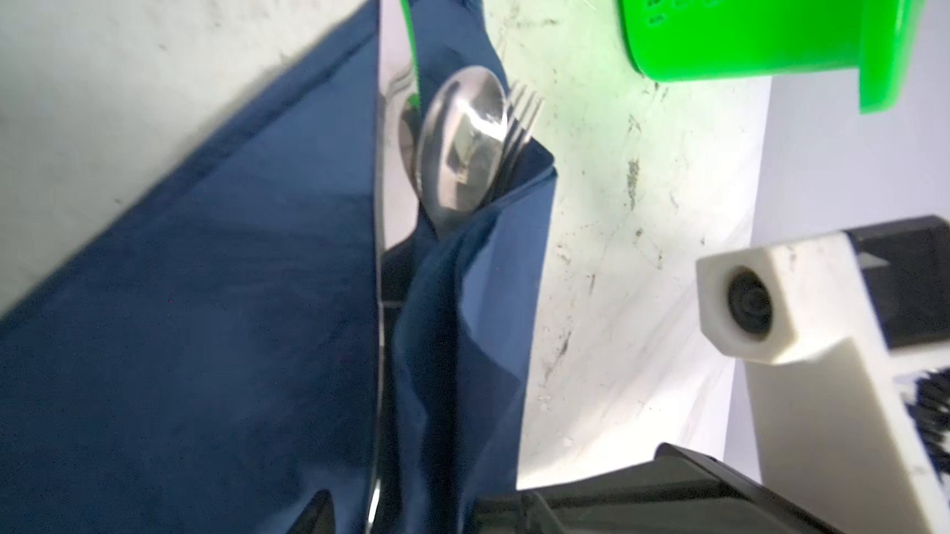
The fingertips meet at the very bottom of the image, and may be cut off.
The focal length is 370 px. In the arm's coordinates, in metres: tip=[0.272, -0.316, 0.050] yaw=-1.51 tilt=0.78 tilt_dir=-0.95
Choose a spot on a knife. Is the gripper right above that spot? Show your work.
Knife: pixel (398, 74)
Going straight down, the gripper lands at: (367, 469)
Gap right in the image ≈ 0.010 m
Gap up in the image ≈ 0.113 m
Image right, in the arm's axes = (cos(yaw), sin(yaw)) = (cos(-1.51), sin(-1.51)) = (0.061, -0.998)
Image up, in the arm's axes = (-sin(yaw), cos(yaw)) = (0.998, 0.061)
Move = gap right * image right + gap up * image up = 0.010 * (0.061, -0.998) + 0.113 * (0.998, 0.061) = (0.113, -0.003) m
Goal = tip + move = (0.272, -0.316) + (0.113, -0.003) = (0.385, -0.319) m
Length of the move = sqrt(0.113^2 + (-0.003)^2) = 0.113 m
Lined up (within 0.02 m)? 0.113 >= 0.02, so no
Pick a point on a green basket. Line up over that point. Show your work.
Green basket: pixel (706, 27)
Going straight down, the gripper lands at: (367, 469)
Gap right in the image ≈ 0.161 m
Gap up in the image ≈ 0.165 m
Image right, in the arm's axes = (cos(yaw), sin(yaw)) = (cos(-1.51), sin(-1.51)) = (0.061, -0.998)
Image up, in the arm's axes = (-sin(yaw), cos(yaw)) = (0.998, 0.061)
Move = gap right * image right + gap up * image up = 0.161 * (0.061, -0.998) + 0.165 * (0.998, 0.061) = (0.174, -0.151) m
Goal = tip + move = (0.272, -0.316) + (0.174, -0.151) = (0.446, -0.467) m
Length of the move = sqrt(0.174^2 + (-0.151)^2) = 0.230 m
Lined up to begin with (within 0.02 m)? 0.230 >= 0.02, so no
